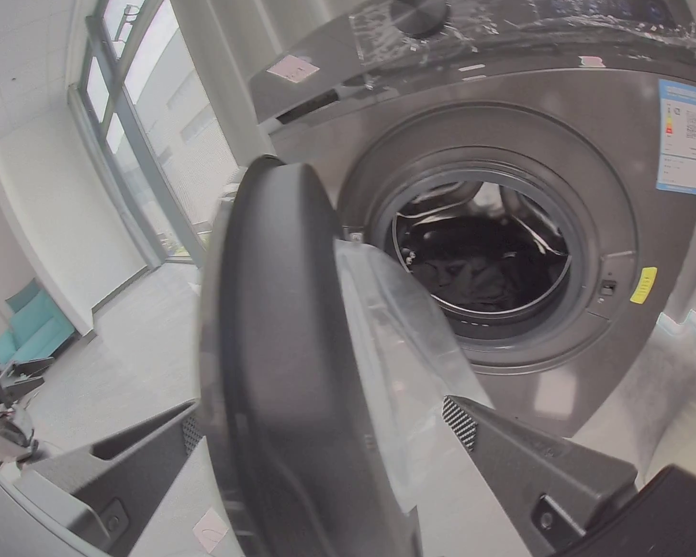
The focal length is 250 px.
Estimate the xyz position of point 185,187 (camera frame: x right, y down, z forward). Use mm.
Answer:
(-1371, -774, 1787)

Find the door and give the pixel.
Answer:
(290, 367)

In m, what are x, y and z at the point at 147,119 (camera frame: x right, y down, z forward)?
(-1.704, -1.375, 1.496)

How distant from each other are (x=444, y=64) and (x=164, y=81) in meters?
2.042

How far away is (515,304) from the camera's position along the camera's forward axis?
439mm

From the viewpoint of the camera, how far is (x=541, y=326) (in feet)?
1.075

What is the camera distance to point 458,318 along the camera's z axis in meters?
0.471

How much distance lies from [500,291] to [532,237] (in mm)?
155

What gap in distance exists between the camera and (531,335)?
0.346 metres

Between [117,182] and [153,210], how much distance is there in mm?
701

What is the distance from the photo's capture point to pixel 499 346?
0.392 m

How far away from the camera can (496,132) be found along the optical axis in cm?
21.7

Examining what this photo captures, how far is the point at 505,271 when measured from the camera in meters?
0.484

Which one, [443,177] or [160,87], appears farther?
[160,87]

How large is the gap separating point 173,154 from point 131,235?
1948mm

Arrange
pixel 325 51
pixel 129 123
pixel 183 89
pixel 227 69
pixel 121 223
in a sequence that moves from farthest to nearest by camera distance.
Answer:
1. pixel 121 223
2. pixel 129 123
3. pixel 183 89
4. pixel 227 69
5. pixel 325 51

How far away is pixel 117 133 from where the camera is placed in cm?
176.4

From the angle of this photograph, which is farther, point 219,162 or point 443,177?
point 219,162
